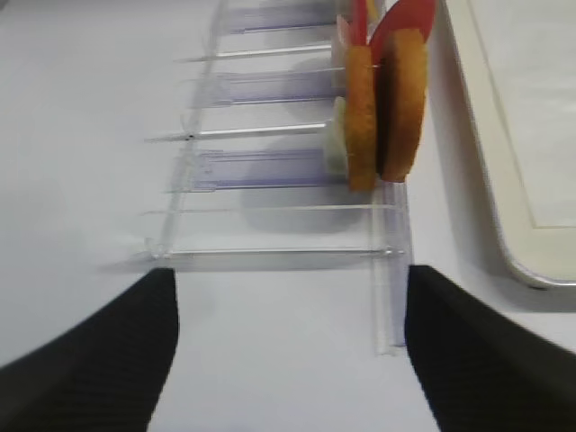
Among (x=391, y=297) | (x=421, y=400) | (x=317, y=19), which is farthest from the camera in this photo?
(x=317, y=19)

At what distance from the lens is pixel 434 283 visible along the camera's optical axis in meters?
0.103

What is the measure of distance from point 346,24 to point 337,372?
26.7 cm

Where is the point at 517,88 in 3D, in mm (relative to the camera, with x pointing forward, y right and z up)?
(379, 194, 91)

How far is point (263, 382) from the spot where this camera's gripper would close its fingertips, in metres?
0.173

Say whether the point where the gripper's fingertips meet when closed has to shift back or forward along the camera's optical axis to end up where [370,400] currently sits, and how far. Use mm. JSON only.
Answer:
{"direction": "forward", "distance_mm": 137}

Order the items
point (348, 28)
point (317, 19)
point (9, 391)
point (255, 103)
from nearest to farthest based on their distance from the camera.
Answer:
point (9, 391)
point (348, 28)
point (255, 103)
point (317, 19)

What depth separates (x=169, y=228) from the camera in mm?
343

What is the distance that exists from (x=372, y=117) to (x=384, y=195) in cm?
8.5

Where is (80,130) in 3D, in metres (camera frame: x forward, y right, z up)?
(0.417, -0.196, 0.061)

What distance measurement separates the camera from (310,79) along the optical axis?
1.377ft

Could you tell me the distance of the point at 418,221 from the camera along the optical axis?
321mm

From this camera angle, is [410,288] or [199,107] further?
[199,107]

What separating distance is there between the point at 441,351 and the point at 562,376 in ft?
0.108

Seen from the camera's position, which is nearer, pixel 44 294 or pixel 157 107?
pixel 44 294

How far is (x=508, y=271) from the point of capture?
293 mm

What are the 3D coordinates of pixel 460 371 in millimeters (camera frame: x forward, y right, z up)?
(88, 34, -35)

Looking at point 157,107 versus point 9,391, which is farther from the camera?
point 157,107

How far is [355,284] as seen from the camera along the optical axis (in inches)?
11.76

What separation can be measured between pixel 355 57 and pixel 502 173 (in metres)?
0.145

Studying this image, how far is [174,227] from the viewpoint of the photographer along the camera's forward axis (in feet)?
1.126

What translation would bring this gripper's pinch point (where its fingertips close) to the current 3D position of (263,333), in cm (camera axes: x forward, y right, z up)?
(16.7, -1.8, -6.2)

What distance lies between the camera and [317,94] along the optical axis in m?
0.408

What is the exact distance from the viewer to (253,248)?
12.75 inches

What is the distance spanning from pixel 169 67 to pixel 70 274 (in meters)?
0.231

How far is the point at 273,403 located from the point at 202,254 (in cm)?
11.6

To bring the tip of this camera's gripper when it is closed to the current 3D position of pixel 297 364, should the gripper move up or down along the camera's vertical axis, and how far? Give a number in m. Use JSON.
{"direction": "down", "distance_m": 0.077}
